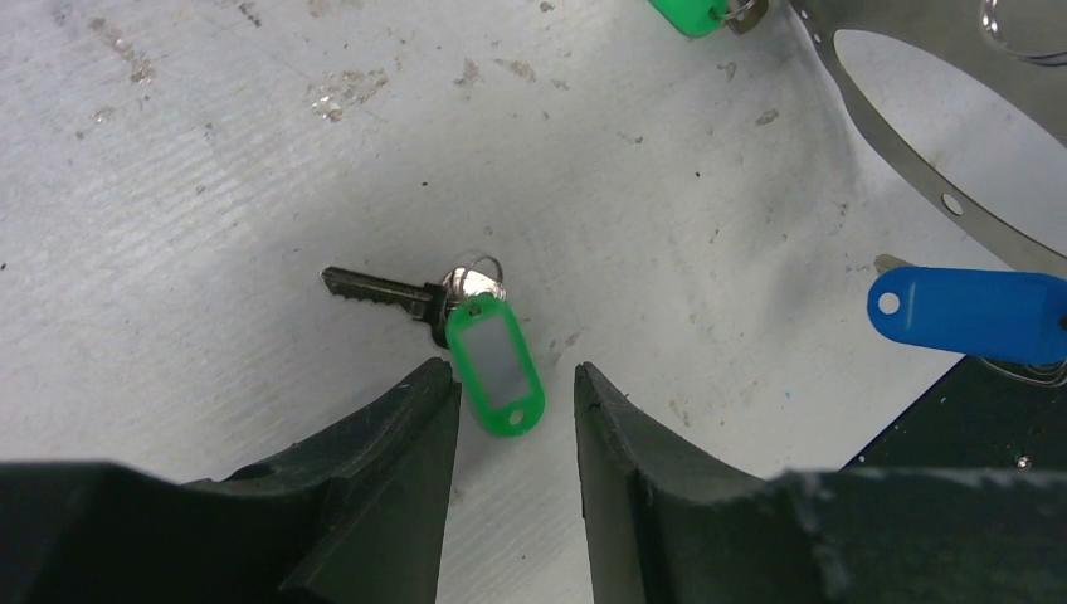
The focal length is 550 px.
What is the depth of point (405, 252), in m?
0.158
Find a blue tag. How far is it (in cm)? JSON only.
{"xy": [983, 313], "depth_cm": 13.6}
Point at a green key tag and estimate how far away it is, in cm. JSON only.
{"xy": [483, 334], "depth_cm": 16.7}
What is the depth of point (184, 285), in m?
0.139
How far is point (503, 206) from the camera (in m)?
0.167
